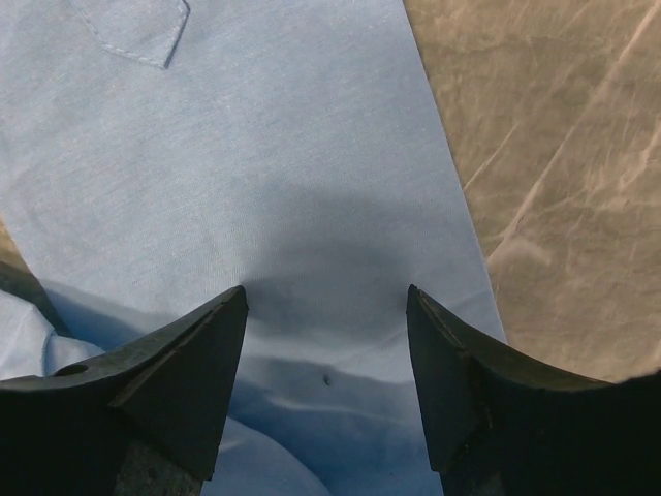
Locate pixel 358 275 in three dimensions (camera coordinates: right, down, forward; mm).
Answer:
(7, 11, 150)

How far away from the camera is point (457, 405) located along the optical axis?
0.082m

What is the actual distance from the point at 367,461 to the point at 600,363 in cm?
11.1

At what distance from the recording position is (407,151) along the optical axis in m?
0.133

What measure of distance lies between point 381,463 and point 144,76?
0.184m

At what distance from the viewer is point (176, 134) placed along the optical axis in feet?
0.420

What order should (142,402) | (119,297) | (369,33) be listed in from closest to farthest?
1. (142,402)
2. (369,33)
3. (119,297)

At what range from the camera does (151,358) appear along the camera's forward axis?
0.082m

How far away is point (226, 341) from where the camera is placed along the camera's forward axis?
0.403 ft

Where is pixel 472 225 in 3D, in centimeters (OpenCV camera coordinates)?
(4.7, -0.7, 14.4)

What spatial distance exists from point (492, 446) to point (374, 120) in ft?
0.319

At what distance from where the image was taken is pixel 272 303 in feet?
0.502

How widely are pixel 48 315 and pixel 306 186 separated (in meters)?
0.111

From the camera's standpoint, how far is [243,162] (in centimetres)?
13.2

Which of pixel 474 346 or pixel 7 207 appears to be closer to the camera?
pixel 474 346

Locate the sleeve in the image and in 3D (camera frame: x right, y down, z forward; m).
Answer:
(256, 467), at (-0.033, 0.090, 0.163)

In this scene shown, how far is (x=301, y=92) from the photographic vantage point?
0.408 ft

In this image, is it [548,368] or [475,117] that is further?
[475,117]
